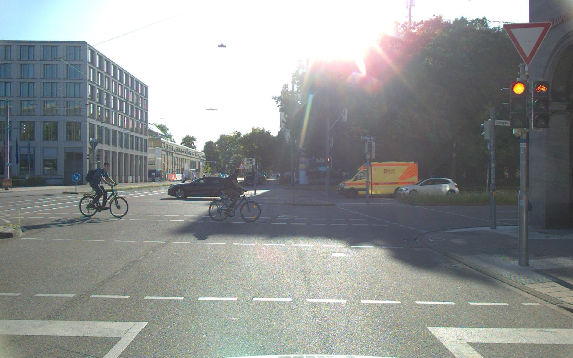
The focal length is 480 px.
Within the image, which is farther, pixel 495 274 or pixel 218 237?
pixel 218 237

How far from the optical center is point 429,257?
9957mm

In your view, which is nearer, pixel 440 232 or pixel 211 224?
pixel 440 232

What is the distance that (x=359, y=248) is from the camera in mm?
11111

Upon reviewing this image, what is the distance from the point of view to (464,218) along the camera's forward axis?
1819cm

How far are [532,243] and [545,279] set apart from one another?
3590 millimetres

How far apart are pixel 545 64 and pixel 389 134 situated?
95.9 ft

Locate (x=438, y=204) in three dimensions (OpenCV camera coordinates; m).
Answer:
(7.42, 1.37, 24.20)

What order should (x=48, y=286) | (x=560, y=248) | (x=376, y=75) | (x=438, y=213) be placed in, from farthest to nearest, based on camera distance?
(x=376, y=75) → (x=438, y=213) → (x=560, y=248) → (x=48, y=286)

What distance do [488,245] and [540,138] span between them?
15.7ft

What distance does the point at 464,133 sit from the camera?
142 ft

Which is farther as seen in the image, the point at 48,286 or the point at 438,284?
the point at 438,284

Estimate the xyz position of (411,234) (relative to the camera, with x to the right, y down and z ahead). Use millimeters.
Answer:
(3426, 1591, 13667)

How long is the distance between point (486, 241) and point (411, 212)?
29.1 feet

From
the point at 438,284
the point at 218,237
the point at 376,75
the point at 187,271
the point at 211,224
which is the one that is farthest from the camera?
the point at 376,75

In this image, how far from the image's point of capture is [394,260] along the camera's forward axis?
31.2 ft

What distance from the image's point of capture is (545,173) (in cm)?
1383

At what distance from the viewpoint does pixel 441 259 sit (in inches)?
376

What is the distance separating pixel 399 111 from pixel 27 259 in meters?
36.4

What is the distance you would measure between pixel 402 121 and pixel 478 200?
58.7 ft

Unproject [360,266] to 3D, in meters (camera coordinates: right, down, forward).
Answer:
(1.27, 1.59, 8.89)

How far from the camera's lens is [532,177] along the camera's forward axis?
570 inches

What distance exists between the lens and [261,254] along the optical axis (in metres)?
9.79
